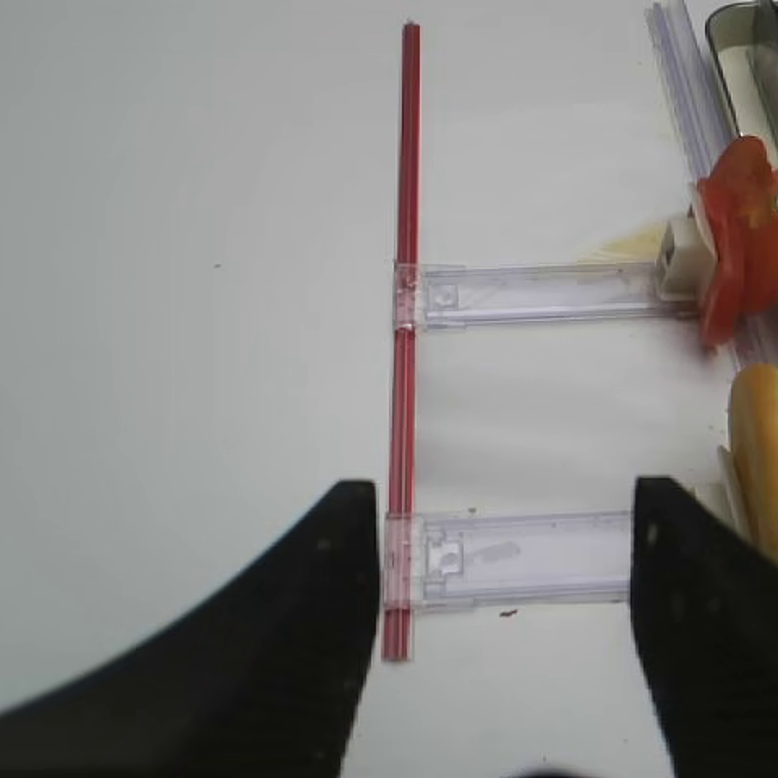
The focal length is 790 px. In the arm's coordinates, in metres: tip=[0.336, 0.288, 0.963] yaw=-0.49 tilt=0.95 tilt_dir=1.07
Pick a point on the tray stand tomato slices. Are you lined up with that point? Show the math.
Tray stand tomato slices: at (746, 243)
Spot straight below the gripper: (491, 735)
Error right in the picture ≈ 0.115 m
Error up in the picture ≈ 0.196 m
Picture right, in the arm's axes = (cos(yaw), sin(yaw)) = (cos(-0.49), sin(-0.49)) = (0.882, -0.471)
Picture up, in the arm's axes = (-sin(yaw), cos(yaw)) = (0.471, 0.882)
Move = error right * picture right + error up * picture up = 0.115 * (0.882, -0.471) + 0.196 * (0.471, 0.882) = (0.194, 0.119) m
New position = tip + move = (0.336, 0.288) + (0.194, 0.119) = (0.530, 0.407) m
Length of the move = sqrt(0.194^2 + 0.119^2) = 0.228 m
Lined up (within 0.02 m)? 0.228 >= 0.02, so no
